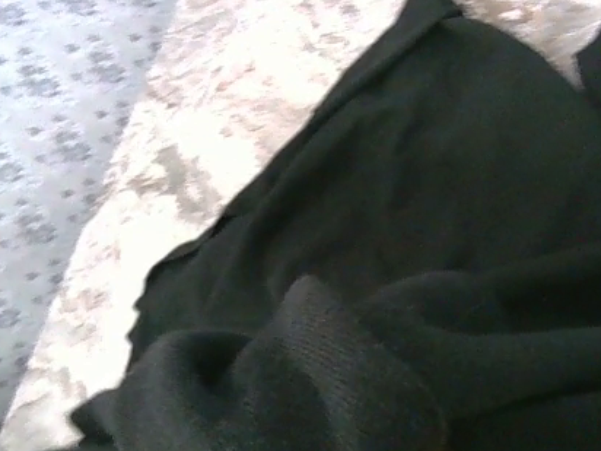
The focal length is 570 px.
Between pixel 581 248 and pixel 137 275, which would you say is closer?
pixel 581 248

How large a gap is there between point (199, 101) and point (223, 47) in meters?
0.065

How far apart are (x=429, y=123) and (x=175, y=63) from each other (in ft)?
1.467

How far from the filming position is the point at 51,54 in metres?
0.751

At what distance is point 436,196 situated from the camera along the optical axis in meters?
0.325

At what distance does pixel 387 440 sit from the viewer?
6.7cm

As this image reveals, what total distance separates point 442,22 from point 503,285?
8.04 inches

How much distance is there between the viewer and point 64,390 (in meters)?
0.619

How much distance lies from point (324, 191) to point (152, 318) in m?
0.198

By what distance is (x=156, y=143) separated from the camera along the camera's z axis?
0.669m

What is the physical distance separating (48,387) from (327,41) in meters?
0.477

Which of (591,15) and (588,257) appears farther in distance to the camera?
(591,15)

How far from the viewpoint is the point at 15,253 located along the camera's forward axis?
2.461ft

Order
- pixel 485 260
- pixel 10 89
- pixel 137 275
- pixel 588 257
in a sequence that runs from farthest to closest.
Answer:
pixel 10 89 → pixel 137 275 → pixel 485 260 → pixel 588 257

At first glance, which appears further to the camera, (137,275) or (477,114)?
(137,275)

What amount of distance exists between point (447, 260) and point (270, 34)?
0.356m

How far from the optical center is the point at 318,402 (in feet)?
0.238

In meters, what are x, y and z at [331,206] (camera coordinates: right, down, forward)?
(0.021, -0.012, 0.378)

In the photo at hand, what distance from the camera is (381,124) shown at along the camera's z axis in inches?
14.56

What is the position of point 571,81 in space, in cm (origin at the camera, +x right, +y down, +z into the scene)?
(15.5, -8.3, 31.6)

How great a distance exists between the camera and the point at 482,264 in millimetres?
289

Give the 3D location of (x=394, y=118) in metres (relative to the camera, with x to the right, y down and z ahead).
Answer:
(0.061, -0.068, 0.365)

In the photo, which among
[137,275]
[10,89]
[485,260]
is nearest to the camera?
[485,260]
